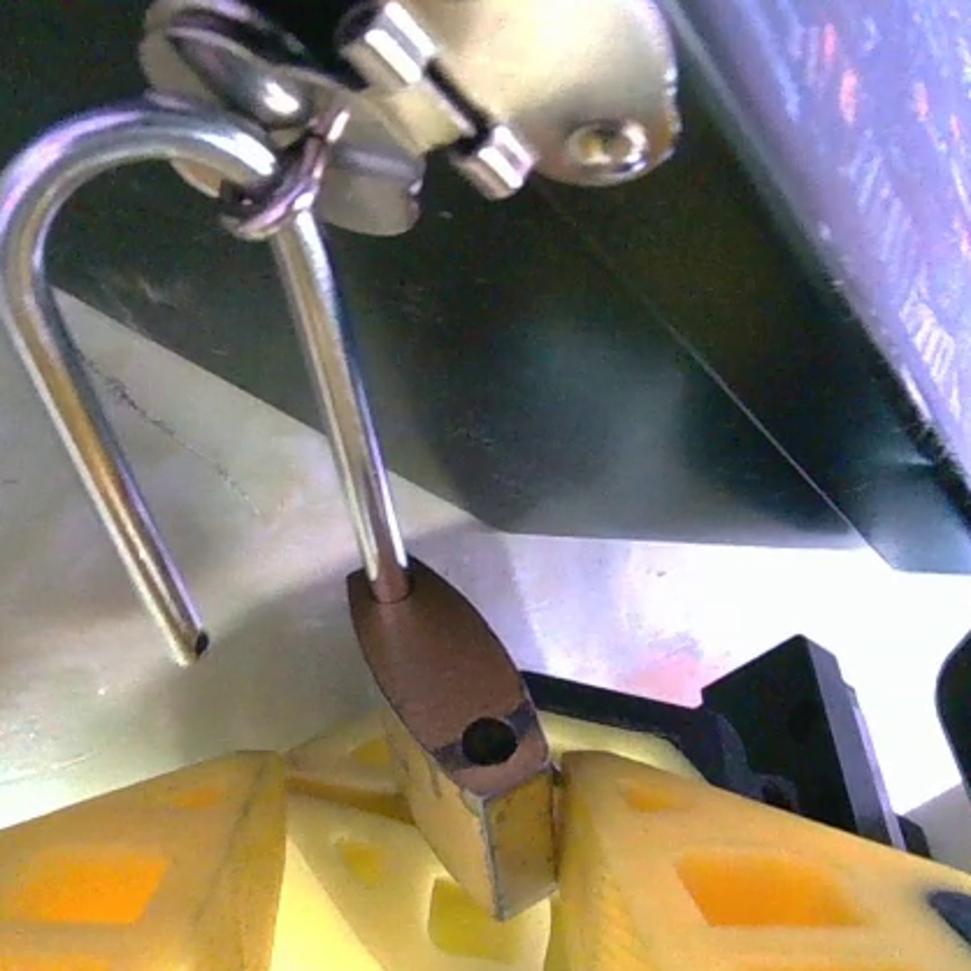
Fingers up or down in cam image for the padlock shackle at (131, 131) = up
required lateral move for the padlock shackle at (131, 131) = left
